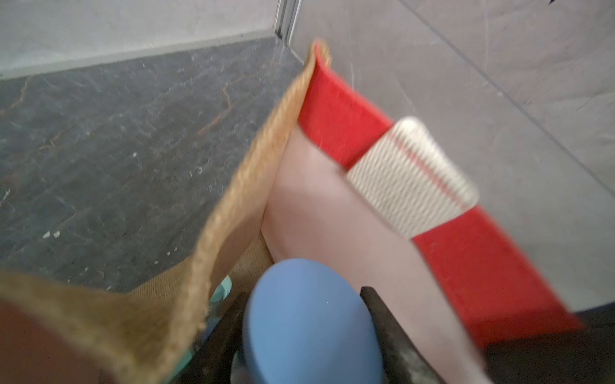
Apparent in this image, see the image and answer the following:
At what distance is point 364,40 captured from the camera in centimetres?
43.0

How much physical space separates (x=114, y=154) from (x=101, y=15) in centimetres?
20.3

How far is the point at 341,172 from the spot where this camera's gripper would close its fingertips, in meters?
0.059

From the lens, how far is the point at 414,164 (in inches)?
3.18

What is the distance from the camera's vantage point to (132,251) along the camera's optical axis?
0.768ft

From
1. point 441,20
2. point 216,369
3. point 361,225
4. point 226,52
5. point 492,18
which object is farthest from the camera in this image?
point 226,52

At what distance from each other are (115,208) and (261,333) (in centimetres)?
27.5

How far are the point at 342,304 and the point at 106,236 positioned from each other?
276 millimetres

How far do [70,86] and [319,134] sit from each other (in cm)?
39.7

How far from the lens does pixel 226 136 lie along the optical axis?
13.45 inches

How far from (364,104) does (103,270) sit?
0.289 meters

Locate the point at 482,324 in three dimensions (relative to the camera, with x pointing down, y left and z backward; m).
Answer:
(0.055, -0.073, -0.089)

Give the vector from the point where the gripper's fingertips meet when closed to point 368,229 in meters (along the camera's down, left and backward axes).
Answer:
(-0.028, -0.033, -0.020)

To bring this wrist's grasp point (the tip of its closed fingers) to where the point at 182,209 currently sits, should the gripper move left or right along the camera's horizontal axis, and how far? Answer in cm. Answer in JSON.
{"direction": "left", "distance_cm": 15.7}

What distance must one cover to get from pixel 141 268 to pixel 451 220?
0.285 metres

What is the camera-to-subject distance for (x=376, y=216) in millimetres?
106

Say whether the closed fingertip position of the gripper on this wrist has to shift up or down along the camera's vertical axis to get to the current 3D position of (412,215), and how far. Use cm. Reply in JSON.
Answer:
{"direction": "up", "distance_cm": 3.8}

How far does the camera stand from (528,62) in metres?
0.303

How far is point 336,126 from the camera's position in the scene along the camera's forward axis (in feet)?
0.303

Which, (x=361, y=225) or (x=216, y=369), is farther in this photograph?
(x=361, y=225)

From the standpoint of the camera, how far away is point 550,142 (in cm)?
32.7

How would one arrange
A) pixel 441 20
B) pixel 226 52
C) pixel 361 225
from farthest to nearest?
pixel 226 52 > pixel 441 20 > pixel 361 225

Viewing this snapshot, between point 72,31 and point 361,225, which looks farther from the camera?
point 72,31

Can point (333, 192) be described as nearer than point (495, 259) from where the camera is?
No

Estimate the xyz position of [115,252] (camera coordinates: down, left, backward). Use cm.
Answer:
(6.8, 20.4, -22.9)

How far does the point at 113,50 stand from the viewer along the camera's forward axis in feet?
1.124

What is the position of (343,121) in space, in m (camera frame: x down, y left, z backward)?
(-0.024, -0.015, -0.089)
